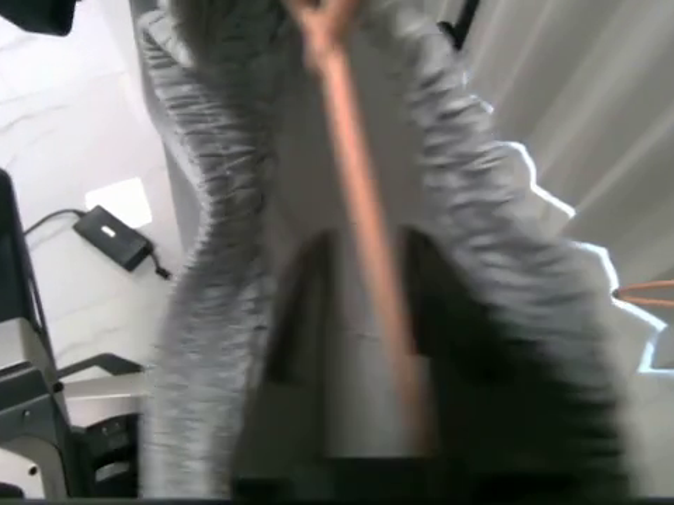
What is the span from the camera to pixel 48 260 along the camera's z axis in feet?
3.971

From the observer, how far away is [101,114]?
1.435 meters

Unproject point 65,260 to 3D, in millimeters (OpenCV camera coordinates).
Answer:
(-741, 21, 1216)

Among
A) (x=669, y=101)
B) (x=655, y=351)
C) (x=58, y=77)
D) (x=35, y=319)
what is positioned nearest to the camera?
(x=35, y=319)

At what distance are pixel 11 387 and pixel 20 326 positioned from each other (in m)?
0.061

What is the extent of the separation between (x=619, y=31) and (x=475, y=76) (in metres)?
0.538

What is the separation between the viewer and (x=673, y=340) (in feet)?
3.877

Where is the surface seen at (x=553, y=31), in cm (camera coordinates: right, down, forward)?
(56.3, -57.5, 117.1)

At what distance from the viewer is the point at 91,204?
1293 millimetres

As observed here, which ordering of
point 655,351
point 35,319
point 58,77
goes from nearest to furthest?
point 35,319, point 655,351, point 58,77

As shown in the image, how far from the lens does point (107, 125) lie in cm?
141.9

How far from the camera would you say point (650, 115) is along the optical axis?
1.044 meters

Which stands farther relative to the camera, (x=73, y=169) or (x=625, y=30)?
(x=73, y=169)

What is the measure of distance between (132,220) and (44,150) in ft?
1.248

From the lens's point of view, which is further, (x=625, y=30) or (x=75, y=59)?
(x=75, y=59)

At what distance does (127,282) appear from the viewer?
1.209m

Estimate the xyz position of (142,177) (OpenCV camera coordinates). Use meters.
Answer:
(-0.586, -0.227, 1.353)

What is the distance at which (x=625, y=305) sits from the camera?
1284mm

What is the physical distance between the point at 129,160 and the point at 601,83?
1.323 meters

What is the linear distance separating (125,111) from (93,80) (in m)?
0.178

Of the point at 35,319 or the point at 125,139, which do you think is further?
the point at 125,139

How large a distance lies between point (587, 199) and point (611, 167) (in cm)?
12.6

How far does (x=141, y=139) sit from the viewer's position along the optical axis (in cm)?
141.1
